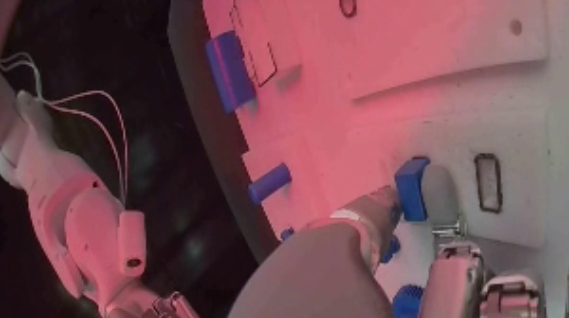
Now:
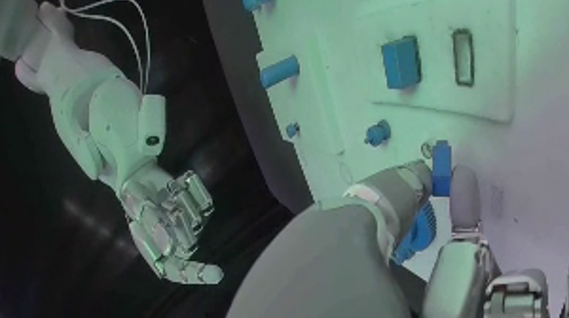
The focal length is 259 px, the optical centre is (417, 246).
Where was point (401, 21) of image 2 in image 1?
[410, 140]
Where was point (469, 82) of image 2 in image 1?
[496, 208]
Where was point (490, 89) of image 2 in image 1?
[521, 217]
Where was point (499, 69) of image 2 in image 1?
[532, 196]
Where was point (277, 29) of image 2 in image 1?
[263, 133]
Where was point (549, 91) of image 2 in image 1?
out of view
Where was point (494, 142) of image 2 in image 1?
[522, 264]
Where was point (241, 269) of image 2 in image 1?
out of view
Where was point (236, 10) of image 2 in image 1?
[218, 106]
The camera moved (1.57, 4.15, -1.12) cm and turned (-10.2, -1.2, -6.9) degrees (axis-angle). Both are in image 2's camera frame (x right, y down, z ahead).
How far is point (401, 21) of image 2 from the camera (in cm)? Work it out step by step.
Match in image 1: (410, 140)
Lens distortion: too large to triangulate
Depth: about 13.5 cm
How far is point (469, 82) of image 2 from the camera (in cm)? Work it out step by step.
Match in image 1: (496, 208)
Lens distortion: too large to triangulate
Depth: about 13.1 cm
